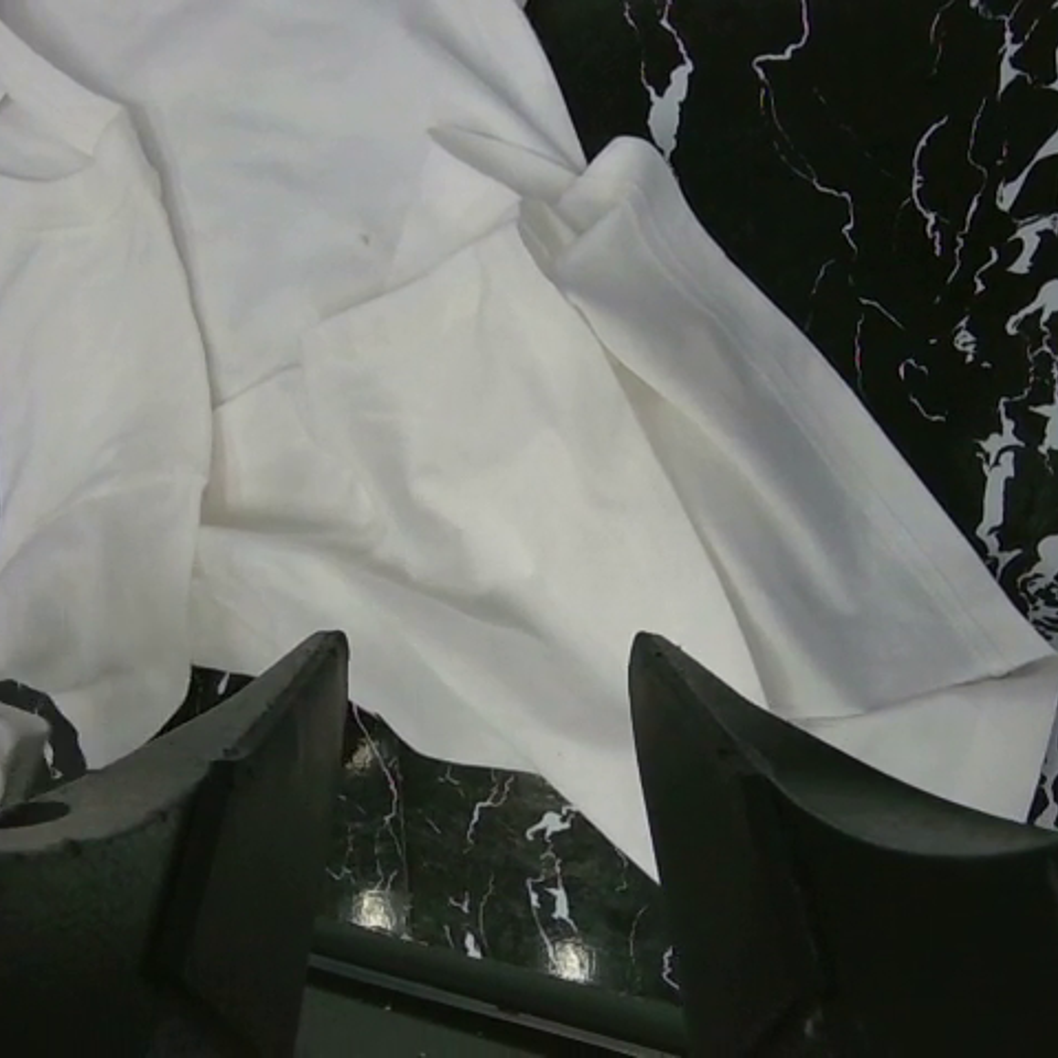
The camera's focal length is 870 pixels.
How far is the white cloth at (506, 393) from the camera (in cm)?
32.7
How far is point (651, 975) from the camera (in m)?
0.370
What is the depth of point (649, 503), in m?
0.292
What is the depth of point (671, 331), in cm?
28.6
